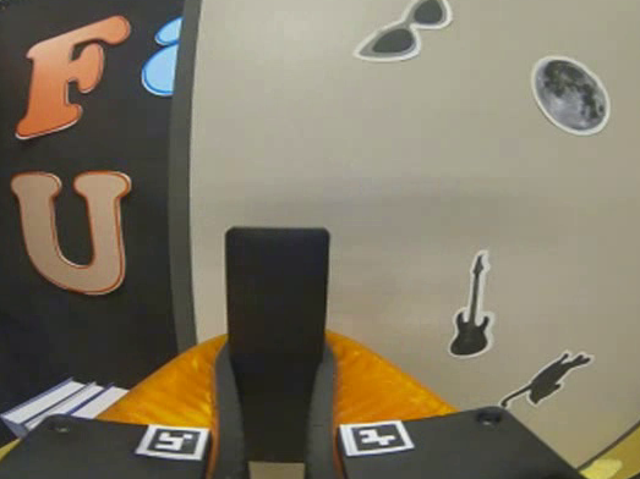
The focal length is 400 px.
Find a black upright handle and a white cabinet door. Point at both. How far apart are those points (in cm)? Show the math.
Black upright handle: at (277, 285), depth ≈ 12.4 cm
White cabinet door: at (460, 175), depth ≈ 16.8 cm
Gap across the image ≈ 9.5 cm
Depth gap = 16.8 − 12.4 = 4.4 cm
Total distance = √(gap across the image² + depth gap²) = √(9.5² + 4.4²) = 10.5 cm
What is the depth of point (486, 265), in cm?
16.7
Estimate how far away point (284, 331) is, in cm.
12.4
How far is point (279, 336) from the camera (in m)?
0.124
